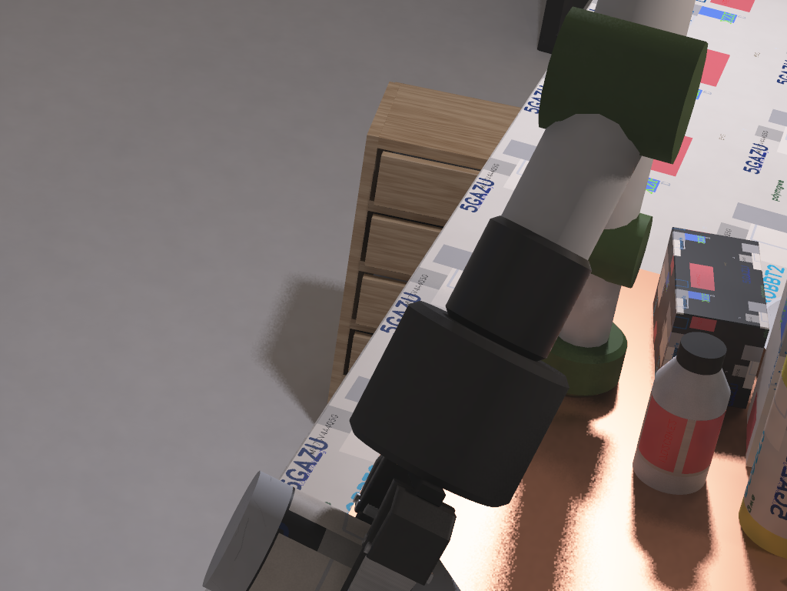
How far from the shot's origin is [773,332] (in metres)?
1.285

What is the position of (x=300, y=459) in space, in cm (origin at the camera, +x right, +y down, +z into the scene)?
(-6.1, 10.7, 122.1)

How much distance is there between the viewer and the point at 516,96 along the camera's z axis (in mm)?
3660

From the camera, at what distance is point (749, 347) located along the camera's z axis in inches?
51.63

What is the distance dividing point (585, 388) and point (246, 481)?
128.9cm

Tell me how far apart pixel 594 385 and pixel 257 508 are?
596 mm

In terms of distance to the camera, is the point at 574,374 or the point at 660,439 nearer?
the point at 660,439

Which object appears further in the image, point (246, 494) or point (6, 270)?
point (6, 270)

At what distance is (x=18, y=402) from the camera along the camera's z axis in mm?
2624

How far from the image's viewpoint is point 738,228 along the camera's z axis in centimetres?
156.4

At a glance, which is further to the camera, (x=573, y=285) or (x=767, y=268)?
(x=767, y=268)

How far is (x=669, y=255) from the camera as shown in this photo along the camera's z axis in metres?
1.396

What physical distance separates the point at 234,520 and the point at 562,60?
231 mm

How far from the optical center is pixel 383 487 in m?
0.805

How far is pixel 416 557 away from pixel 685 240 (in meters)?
0.711

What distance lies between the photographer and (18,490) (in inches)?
97.05

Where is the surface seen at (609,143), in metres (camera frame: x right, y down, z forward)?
(0.086, -0.061, 0.750)

